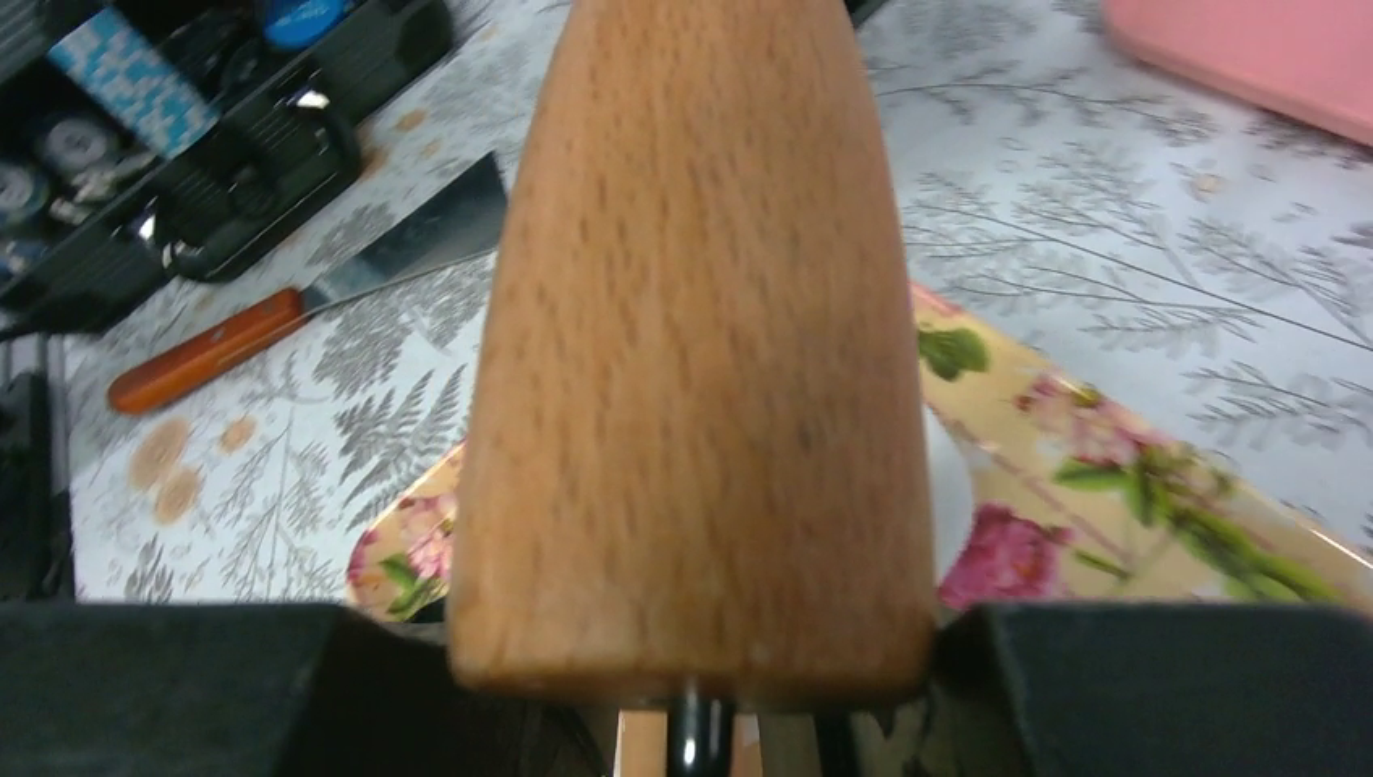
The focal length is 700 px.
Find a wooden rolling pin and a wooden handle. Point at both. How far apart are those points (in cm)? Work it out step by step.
Wooden rolling pin: at (693, 533), depth ≈ 4.6 cm
Wooden handle: at (183, 368), depth ≈ 36.2 cm
Gap across the image ≈ 26.7 cm
Depth gap = 36.2 - 4.6 = 31.6 cm
Distance = √(gap across the image² + depth gap²) = √(26.7² + 31.6²) = 41.4 cm
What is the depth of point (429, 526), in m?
0.262
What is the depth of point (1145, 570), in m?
0.175
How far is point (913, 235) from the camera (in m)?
0.256
